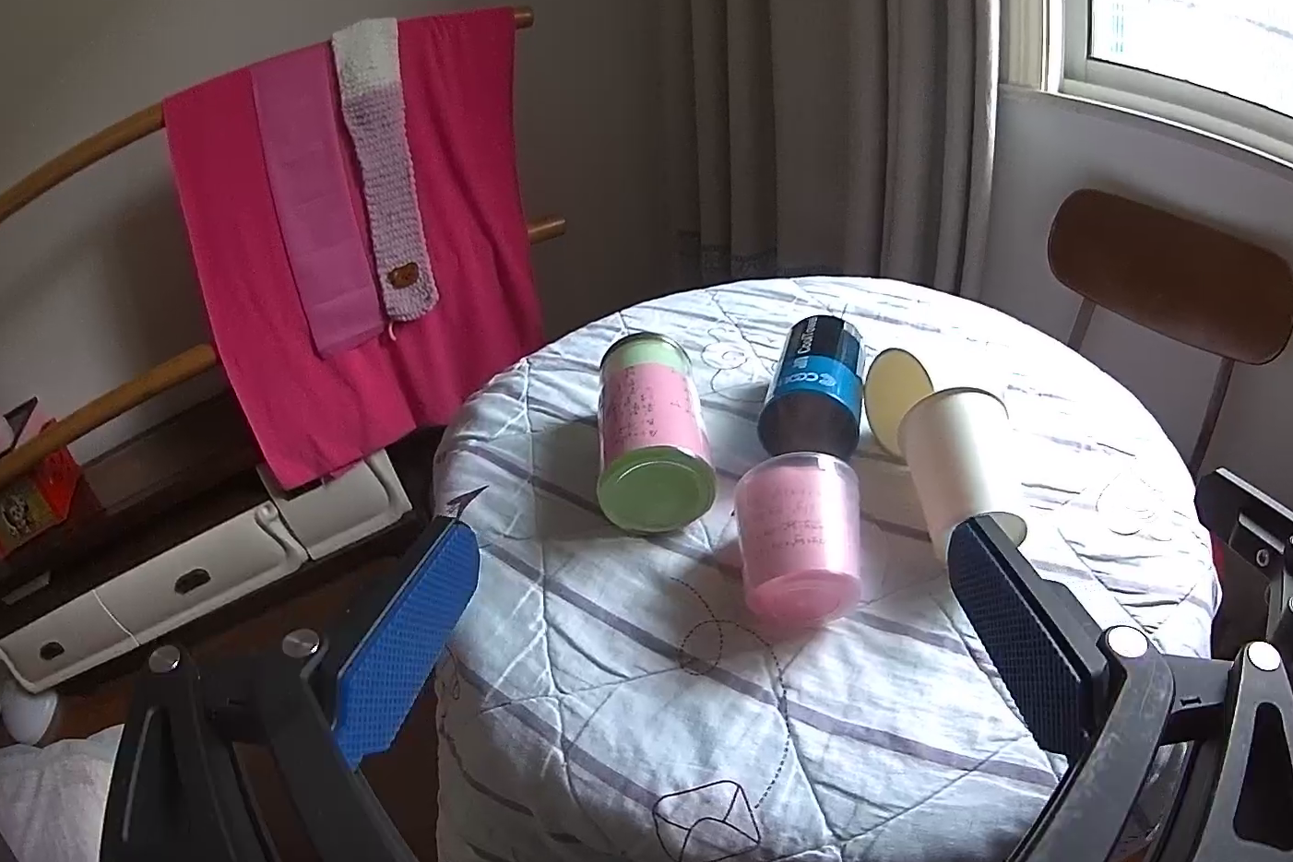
[request] In camera depth, does carrying the striped quilted cloth seen at x=813, y=716 to the wooden chair seen at x=1175, y=302 take it farther from the lens or closer to the lens?
[reply] farther
[request] Someone wants to drag the pink cup seen at x=800, y=533 to the wooden chair seen at x=1175, y=302. Do they drag it right or left in the picture?
[reply] right
[request] Horizontally in the photo, is the path from the striped quilted cloth seen at x=813, y=716 to the wooden chair seen at x=1175, y=302 to the right or to the left?
[reply] right
[request] Based on the image, is the green-and-pink cup seen at x=651, y=448 more than 3 cm across?
[reply] Yes.
[request] Which way across the photo must the wooden chair seen at x=1175, y=302 be dragged so that it reaches the green-and-pink cup seen at x=651, y=448? Answer right or left.
[reply] left
[request] Which way must the wooden chair seen at x=1175, y=302 move to reach the dark blue cup seen at x=810, y=387, left or right?
[reply] left
[request] The striped quilted cloth seen at x=813, y=716 doesn't move, so does the dark blue cup seen at x=810, y=387 have to travel farther from the camera or closer to the camera to get to it?
[reply] closer
[request] Destination is the green-and-pink cup seen at x=651, y=448. Moving the wooden chair seen at x=1175, y=302 there: closer to the camera or farther from the camera?
[reply] closer
